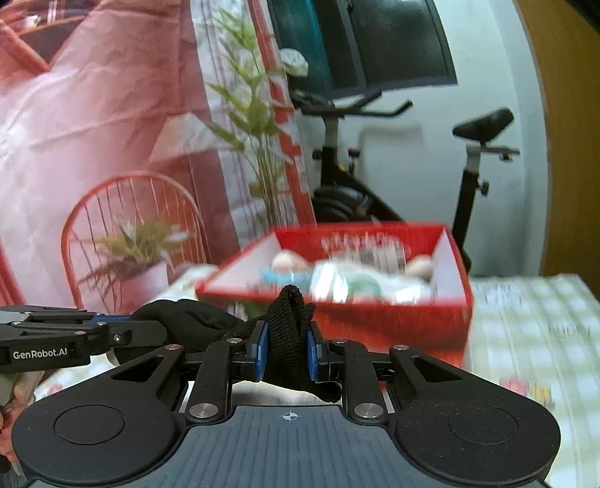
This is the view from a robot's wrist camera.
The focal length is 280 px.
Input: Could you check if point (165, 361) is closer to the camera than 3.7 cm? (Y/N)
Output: N
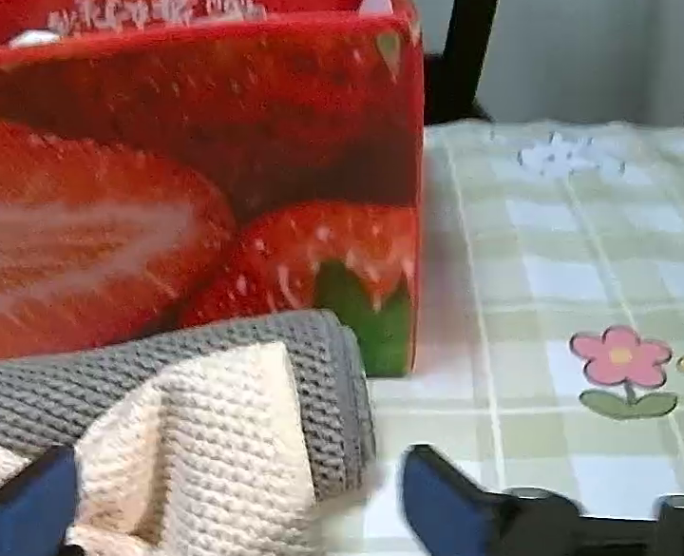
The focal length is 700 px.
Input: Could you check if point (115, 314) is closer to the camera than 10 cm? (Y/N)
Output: N
